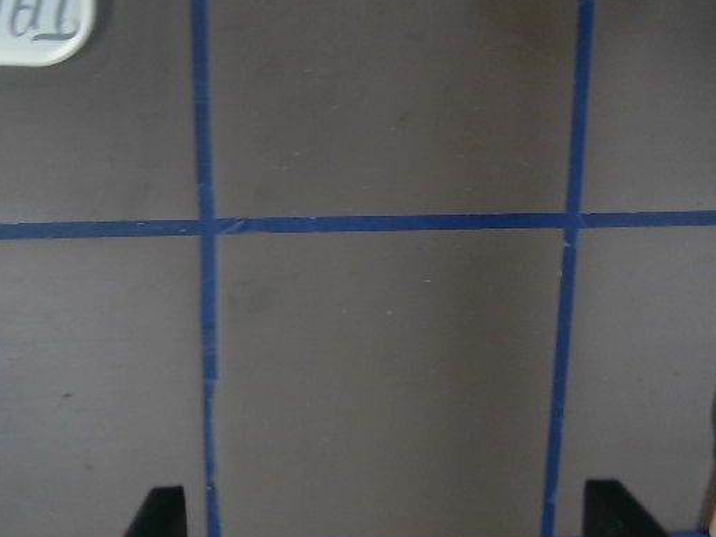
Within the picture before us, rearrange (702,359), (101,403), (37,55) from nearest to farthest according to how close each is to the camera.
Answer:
(37,55), (101,403), (702,359)

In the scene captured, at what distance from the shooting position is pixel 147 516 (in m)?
0.129

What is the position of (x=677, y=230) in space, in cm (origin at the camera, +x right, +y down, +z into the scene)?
(21.4, -2.5, 44.6)

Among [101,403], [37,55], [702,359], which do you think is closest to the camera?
[37,55]

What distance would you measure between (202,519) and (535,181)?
0.321 metres

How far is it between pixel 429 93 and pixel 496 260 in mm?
117

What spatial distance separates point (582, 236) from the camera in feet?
1.440

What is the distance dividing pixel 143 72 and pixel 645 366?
38.6cm

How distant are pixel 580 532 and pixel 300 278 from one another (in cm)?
28.0

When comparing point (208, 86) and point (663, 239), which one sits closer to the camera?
point (208, 86)

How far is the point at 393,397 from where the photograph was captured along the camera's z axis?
0.447 metres

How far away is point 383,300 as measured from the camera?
17.03 inches

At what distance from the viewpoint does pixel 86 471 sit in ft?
1.421

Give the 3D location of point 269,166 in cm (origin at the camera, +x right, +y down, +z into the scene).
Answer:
(-5.5, -6.4, 40.6)

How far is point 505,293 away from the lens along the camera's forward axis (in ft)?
1.447

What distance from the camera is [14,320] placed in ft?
1.337

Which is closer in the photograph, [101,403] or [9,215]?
[9,215]

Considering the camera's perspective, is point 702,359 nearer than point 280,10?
No

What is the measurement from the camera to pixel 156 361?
423 millimetres

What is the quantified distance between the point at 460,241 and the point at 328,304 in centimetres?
9.6

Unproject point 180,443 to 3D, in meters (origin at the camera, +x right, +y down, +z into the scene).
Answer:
(-0.120, 0.118, 0.437)

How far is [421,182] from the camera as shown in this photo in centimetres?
41.9

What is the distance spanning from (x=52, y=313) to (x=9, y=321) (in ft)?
0.092
